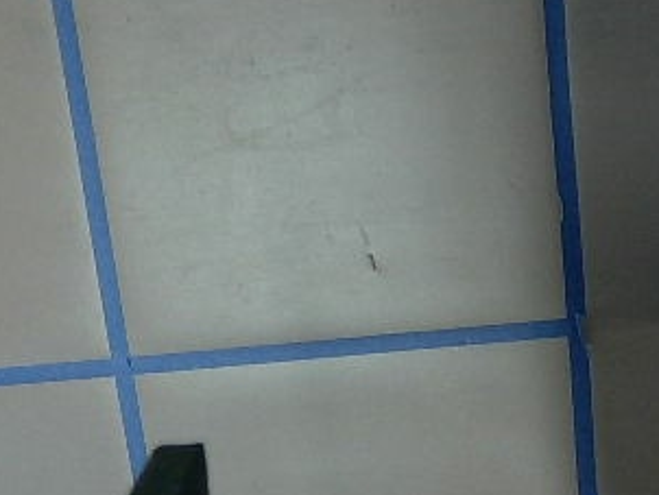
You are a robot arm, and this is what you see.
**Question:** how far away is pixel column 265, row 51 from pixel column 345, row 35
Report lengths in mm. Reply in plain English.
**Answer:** Looks like 41 mm.

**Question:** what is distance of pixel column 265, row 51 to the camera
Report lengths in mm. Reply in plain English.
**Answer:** It's 497 mm away.

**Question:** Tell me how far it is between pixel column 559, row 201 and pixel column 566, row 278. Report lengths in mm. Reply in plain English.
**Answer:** Close to 41 mm.

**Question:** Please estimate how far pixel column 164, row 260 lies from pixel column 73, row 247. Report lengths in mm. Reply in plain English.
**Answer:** Roughly 48 mm.

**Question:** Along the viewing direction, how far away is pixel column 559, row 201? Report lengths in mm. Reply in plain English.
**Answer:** It's 501 mm away.

